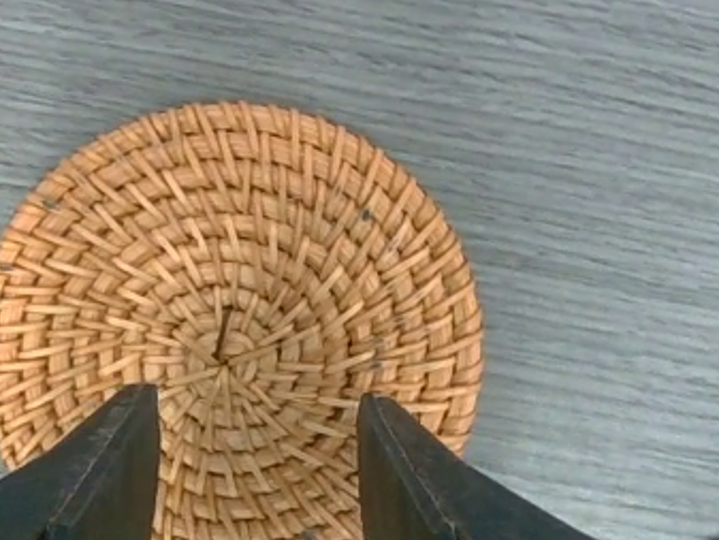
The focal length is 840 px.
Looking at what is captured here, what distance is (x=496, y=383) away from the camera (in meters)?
0.17

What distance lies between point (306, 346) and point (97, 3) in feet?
0.26

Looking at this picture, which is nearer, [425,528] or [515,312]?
[425,528]

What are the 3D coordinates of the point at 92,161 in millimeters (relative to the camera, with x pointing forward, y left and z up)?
(154, 50, 20)

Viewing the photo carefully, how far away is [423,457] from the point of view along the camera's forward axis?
108mm

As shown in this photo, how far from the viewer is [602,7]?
166 millimetres

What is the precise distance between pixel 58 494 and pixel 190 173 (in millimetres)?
78

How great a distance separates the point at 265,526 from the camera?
161mm

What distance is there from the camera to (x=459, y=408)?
0.16m

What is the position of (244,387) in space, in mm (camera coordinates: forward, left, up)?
(158, 22, -23)

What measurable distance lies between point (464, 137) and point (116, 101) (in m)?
0.07

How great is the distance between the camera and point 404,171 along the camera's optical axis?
6.15 inches

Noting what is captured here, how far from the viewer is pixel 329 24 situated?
163 millimetres

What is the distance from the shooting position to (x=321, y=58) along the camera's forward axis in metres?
0.16

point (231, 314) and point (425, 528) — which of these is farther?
point (231, 314)

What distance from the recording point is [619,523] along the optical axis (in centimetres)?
17.3

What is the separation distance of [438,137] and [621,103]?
0.04 metres

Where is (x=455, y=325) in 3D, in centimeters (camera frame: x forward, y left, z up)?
(15.9, -1.8, -1.1)

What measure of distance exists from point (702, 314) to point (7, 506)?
0.14 m

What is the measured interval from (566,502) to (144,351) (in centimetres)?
9.0

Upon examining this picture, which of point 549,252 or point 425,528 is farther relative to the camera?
point 549,252
